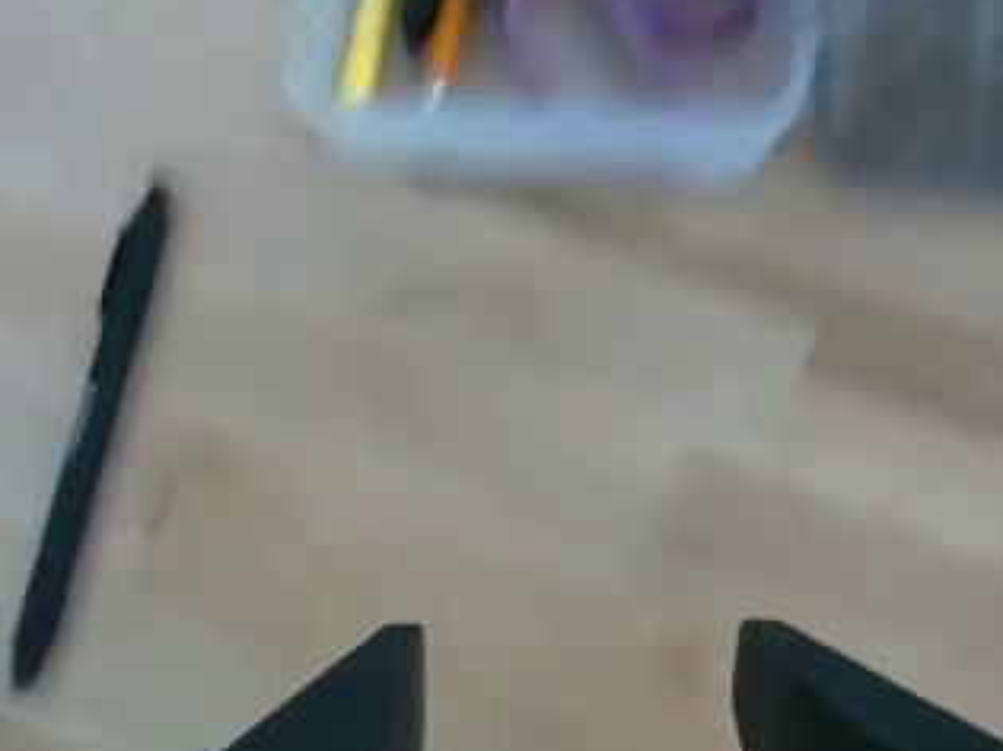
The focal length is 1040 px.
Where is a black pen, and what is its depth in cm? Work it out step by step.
Pixel: (90, 437)
Opposite edges: (27, 689), (158, 177)
Span in the image = sqrt((158 - 27)^2 + (689 - 177)^2) = 528 px
Real span ≈ 14.9 cm
Distance from the camera = focal length * real span / span in the image = 1040 * 14.9 / 528 = 29.3 cm
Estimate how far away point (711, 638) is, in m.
0.263
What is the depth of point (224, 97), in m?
0.308
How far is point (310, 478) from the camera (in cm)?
28.0
